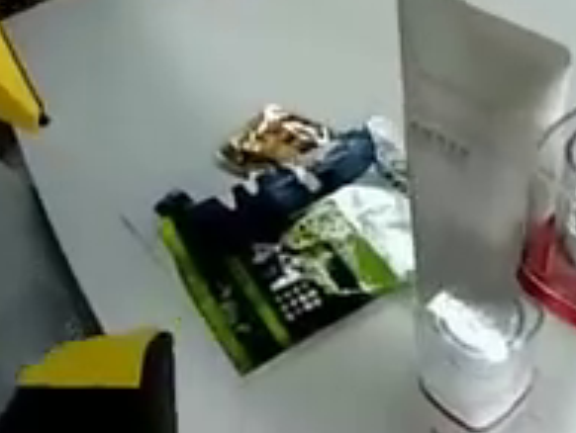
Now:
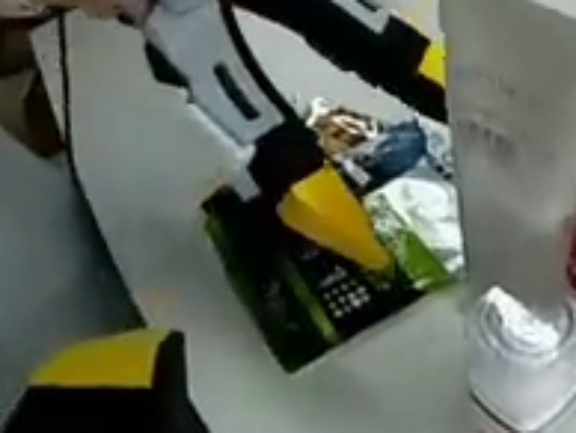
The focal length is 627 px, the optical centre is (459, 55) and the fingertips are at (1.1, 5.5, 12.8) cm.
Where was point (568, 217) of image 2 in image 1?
[519, 221]
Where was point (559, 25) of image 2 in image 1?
[513, 35]
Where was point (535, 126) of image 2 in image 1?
[488, 133]
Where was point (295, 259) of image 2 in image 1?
[246, 262]
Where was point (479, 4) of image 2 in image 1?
[435, 14]
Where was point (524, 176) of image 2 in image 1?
[476, 181]
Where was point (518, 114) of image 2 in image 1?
[470, 121]
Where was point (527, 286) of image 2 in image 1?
[478, 287]
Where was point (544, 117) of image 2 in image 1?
[497, 124]
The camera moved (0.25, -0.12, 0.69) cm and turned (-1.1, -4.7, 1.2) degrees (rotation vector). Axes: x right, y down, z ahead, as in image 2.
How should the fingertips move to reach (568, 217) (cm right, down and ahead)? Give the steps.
Same point in image 1: (519, 221)
Lens distortion: too large to triangulate
Depth by eye ≈ 16.1 cm
Right of the camera ≈ 2.9 cm
Down from the camera ≈ 4.3 cm
Offset = (right, down, depth) - fingertips = (2.9, 4.3, 16.1) - (1.1, 5.5, 12.8) = (1.8, -1.2, 3.3) cm
Between the fingers? no
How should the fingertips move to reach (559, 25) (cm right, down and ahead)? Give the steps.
Same point in image 1: (513, 35)
Lens distortion: small
With the camera's turn undone = (513, 35) rotated by (1.1, 4.7, -1.2) degrees = (565, 21)
Shift in x = 565 - 559 = 6 px, too small to triangulate
Depth by eye ≈ 14.2 cm
Right of the camera = (x - centre x) · depth / focal length = (559 - 459) · 14.2 / 627 = 2.3 cm
Down from the camera = (y - centre y) · depth / focal length = (25 - 55) · 14.2 / 627 = -0.7 cm
Offset = (right, down, depth) - fingertips = (2.3, -0.7, 14.2) - (1.1, 5.5, 12.8) = (1.2, -6.2, 1.4) cm
Between the fingers? no
